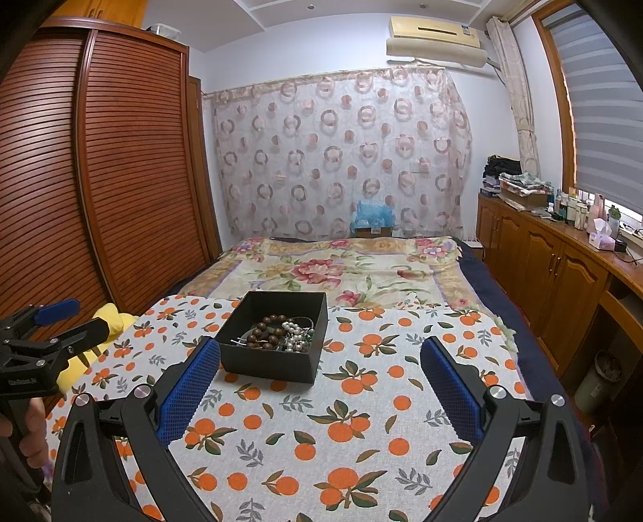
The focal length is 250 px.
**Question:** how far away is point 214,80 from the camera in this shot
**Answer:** Roughly 174.4 centimeters

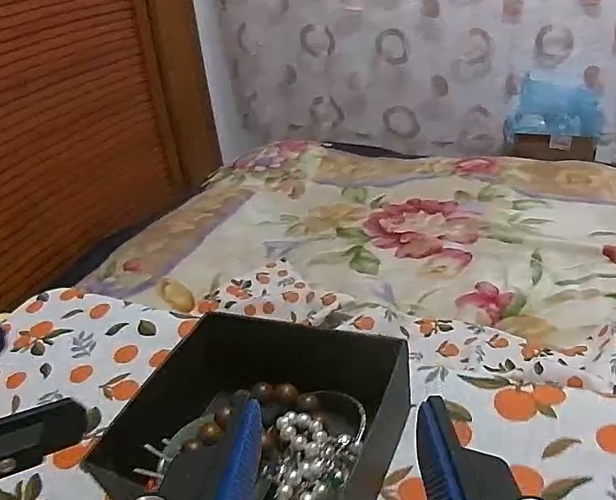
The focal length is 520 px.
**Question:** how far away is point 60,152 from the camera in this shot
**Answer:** Roughly 105.7 centimeters

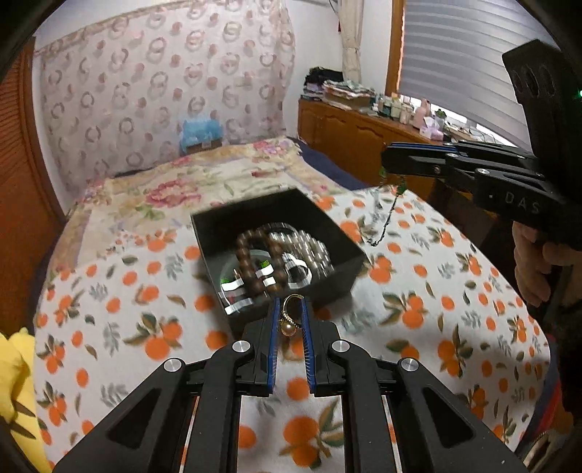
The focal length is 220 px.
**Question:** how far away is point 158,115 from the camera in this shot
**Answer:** Roughly 137.8 centimeters

